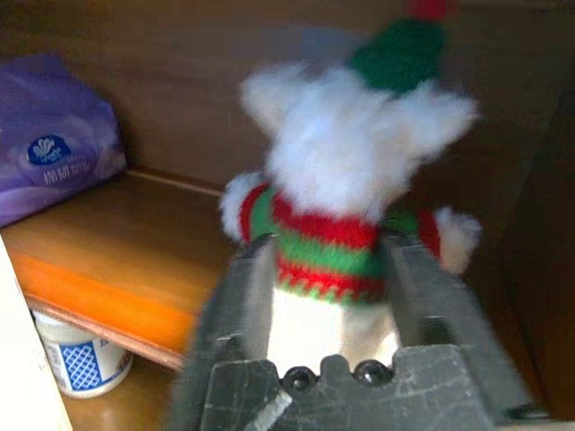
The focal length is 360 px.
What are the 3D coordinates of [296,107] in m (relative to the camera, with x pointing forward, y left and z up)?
(0.117, -0.005, 0.036)

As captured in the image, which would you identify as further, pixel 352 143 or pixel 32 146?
pixel 32 146

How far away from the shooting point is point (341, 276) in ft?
0.374

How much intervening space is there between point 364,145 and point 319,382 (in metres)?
0.070

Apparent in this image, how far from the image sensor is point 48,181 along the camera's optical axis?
0.285 meters

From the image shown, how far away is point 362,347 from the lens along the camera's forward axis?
120 millimetres

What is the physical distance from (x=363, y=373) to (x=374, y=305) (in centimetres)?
5.6

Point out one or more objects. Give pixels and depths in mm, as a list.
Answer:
- purple box [55,162]: 288 mm

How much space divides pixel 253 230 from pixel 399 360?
91mm

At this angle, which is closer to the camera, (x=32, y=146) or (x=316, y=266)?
(x=316, y=266)

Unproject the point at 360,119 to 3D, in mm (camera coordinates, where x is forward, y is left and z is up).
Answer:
(107, -24, 29)

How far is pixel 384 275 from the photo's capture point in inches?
4.28

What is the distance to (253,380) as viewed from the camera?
6.2 cm

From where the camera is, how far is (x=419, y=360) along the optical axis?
6.2 cm

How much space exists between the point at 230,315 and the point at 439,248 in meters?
0.077

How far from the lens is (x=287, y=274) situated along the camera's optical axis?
118 millimetres

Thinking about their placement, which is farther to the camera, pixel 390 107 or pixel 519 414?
pixel 390 107

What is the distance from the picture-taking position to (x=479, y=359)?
0.066 m
